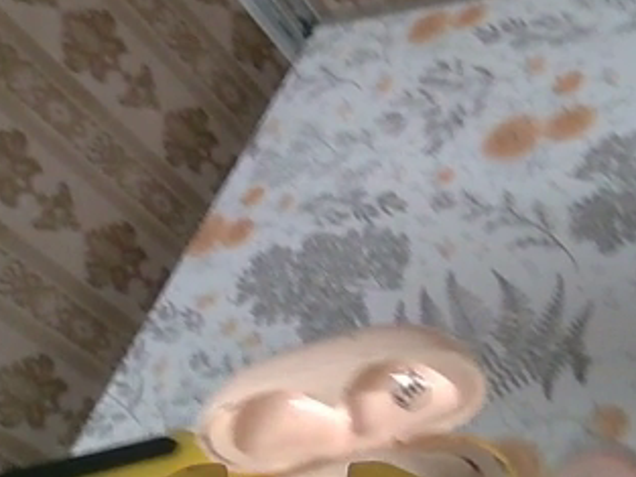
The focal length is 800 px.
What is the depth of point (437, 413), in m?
0.14
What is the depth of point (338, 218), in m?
0.61
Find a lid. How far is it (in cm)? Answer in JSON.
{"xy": [358, 392], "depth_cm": 14.3}
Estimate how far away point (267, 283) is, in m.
0.61
